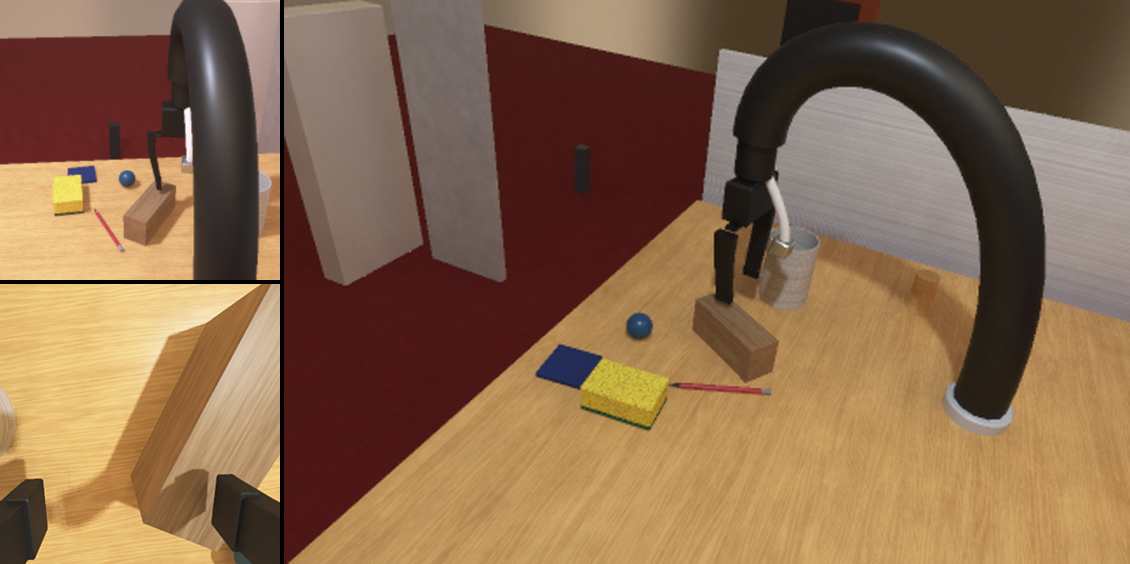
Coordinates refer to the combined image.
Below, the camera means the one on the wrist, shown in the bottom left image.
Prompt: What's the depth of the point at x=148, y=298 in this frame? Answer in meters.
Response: approx. 0.132 m

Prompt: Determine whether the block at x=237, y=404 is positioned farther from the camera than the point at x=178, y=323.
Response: nope

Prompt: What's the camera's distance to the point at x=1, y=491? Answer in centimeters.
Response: approx. 13.5 cm

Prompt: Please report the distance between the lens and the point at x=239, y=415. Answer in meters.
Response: approx. 0.098 m

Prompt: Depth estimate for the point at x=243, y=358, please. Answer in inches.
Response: approx. 3.6 in

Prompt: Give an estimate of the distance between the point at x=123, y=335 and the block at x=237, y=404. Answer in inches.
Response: approx. 3.6 in

